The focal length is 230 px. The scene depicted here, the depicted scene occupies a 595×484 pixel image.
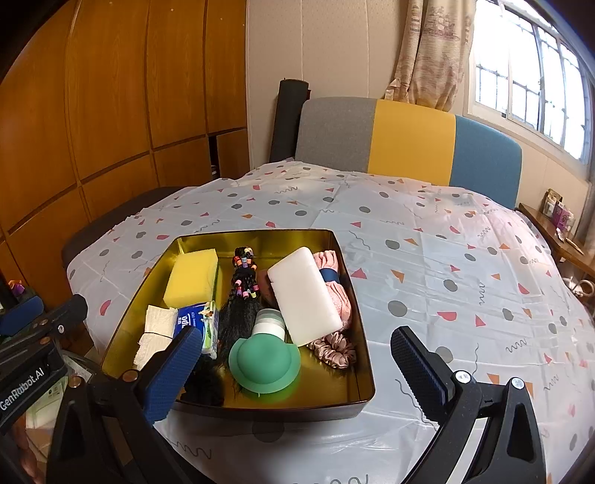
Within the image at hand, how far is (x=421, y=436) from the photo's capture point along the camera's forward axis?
0.155m

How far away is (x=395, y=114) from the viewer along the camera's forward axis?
2.641ft

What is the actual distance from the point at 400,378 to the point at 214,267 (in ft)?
0.979

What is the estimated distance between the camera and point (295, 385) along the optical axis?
0.715 ft

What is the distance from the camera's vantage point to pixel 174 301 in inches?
11.18

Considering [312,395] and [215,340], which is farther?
[215,340]

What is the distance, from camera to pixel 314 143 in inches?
40.51

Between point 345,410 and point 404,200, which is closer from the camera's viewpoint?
point 345,410

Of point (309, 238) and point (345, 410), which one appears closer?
point (345, 410)

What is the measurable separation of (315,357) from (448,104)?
1219 millimetres

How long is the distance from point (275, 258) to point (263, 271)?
96mm

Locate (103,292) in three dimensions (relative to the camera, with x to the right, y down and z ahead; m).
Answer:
(-0.373, 0.063, 0.323)

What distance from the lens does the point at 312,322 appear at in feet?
0.766

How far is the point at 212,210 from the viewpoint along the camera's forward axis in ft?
1.912

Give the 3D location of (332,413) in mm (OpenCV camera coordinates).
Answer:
(31, 132, 163)

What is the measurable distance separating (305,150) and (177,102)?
725mm

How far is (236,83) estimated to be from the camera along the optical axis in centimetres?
112.9

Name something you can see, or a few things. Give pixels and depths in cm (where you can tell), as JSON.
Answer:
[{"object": "blue tissue pack", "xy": [197, 324]}, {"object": "satin scrunchie", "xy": [333, 350], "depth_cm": 23.9}, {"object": "yellow sponge", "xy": [192, 277], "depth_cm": 31.0}, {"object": "white foam block", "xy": [303, 296], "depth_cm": 24.3}, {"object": "gold tin", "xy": [357, 372], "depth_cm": 21.1}, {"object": "green silicone cup", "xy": [265, 363], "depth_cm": 20.7}]
